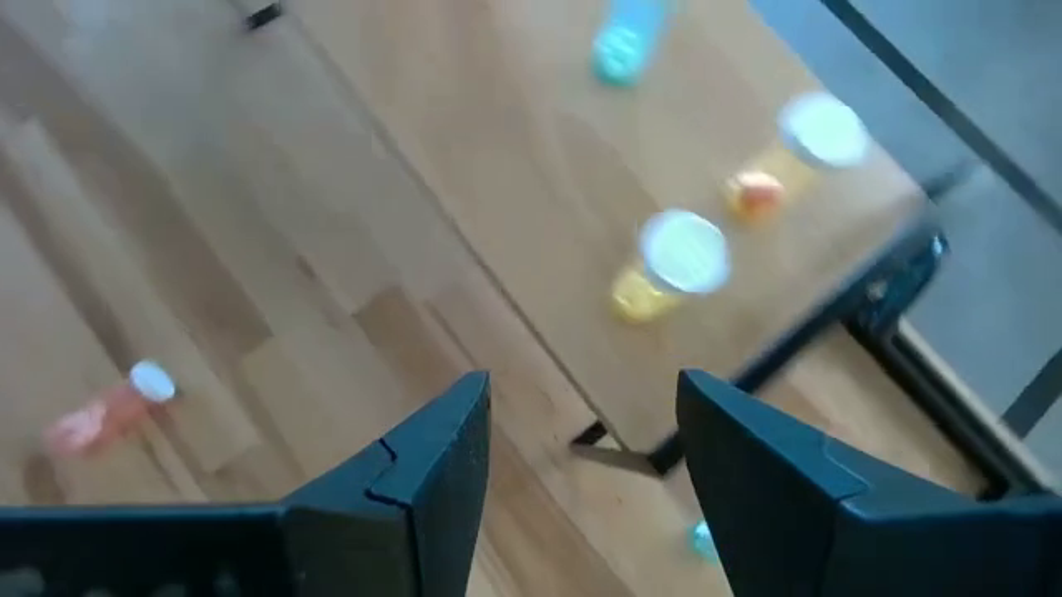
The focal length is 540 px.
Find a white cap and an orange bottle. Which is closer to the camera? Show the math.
White cap: at (681, 242), depth ≈ 17.1 cm
Orange bottle: at (97, 423), depth ≈ 32.4 cm
Depths: 17.1 < 32.4
Closer: white cap
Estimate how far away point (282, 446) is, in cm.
33.5
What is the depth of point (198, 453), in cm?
32.8
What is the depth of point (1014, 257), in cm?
129.4
